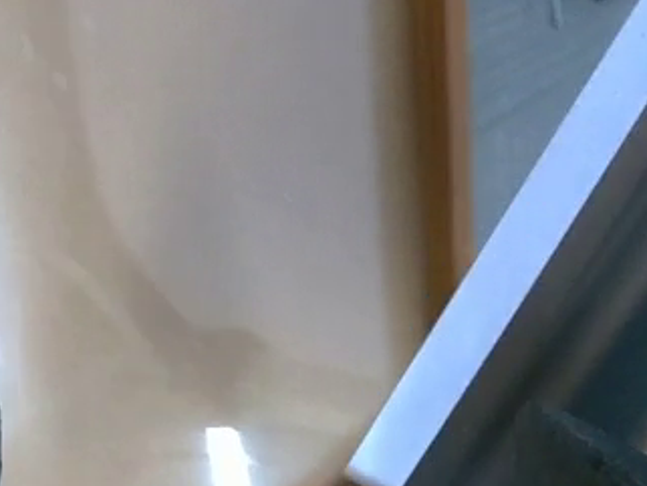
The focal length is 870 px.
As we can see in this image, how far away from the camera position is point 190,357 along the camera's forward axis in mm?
322

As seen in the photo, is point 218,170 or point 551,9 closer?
point 218,170

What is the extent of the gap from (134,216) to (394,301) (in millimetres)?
183

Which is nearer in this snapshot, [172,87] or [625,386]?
[625,386]

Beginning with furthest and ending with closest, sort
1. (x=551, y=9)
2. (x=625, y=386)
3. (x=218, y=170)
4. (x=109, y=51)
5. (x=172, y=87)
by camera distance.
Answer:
(x=551, y=9) → (x=218, y=170) → (x=172, y=87) → (x=109, y=51) → (x=625, y=386)

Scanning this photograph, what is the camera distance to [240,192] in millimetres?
331

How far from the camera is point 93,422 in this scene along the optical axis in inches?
11.29

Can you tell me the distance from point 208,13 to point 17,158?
9.1 cm

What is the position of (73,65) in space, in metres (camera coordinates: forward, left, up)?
(0.262, 0.076, 0.053)

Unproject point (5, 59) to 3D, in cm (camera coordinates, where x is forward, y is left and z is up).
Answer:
(24.2, 8.9, 5.1)

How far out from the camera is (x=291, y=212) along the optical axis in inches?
14.10

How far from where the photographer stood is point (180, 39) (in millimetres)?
295

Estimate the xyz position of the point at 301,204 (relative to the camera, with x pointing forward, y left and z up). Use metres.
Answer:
(0.364, 0.010, 0.015)

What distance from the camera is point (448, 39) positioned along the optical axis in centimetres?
41.1

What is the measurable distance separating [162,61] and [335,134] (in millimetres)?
105

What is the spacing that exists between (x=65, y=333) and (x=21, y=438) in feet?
0.117

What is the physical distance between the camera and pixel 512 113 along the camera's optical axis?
524 millimetres

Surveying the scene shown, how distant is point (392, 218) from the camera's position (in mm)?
424

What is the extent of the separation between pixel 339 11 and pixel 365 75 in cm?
3.3

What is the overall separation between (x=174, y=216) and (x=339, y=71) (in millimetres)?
109

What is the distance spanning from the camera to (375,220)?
41.3 cm

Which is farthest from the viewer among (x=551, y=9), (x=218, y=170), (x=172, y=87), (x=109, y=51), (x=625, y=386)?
(x=551, y=9)

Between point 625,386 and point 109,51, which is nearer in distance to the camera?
point 625,386
